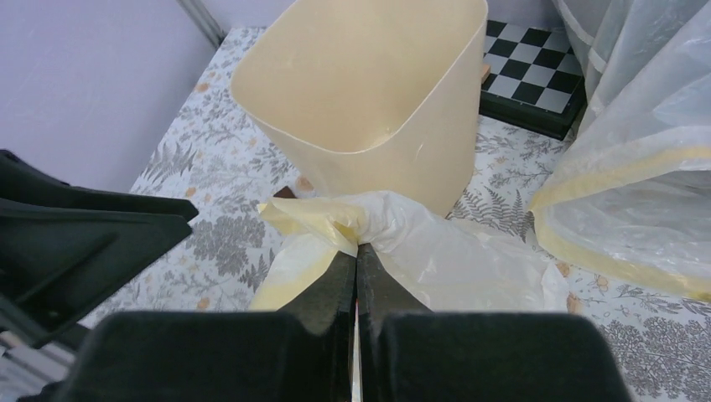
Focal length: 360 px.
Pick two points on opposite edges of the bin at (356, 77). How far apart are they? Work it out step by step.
Real size: about 24.4 cm
Opposite edges: (232, 87), (477, 108)
Size in the image = sqrt((477 - 232)^2 + (108 - 87)^2) = 246 px
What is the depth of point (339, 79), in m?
0.470
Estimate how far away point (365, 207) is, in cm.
15.2
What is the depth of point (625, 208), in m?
0.444
